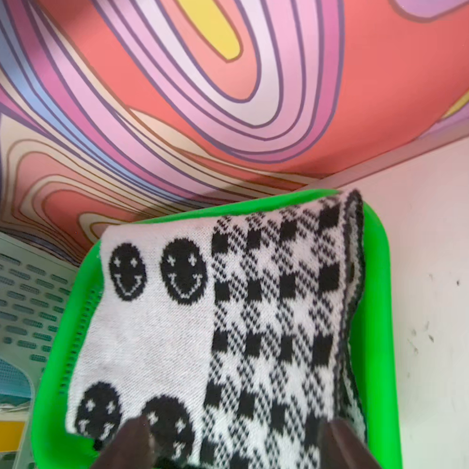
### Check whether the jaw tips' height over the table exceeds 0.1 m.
Yes

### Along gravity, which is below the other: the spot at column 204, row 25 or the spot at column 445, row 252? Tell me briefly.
The spot at column 445, row 252 is lower.

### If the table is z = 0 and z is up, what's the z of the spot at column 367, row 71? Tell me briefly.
Its height is 0.099 m.

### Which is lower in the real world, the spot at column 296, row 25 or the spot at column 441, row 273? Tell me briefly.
It's the spot at column 441, row 273.

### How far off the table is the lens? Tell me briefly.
It's 0.340 m up.

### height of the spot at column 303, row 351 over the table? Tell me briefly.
Its height is 0.118 m.

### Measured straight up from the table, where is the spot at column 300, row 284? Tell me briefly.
Its height is 0.123 m.

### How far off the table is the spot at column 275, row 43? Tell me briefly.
Its height is 0.168 m.

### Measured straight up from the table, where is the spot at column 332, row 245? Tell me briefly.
Its height is 0.131 m.

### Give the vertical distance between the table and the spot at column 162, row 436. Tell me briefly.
Its height is 0.094 m.

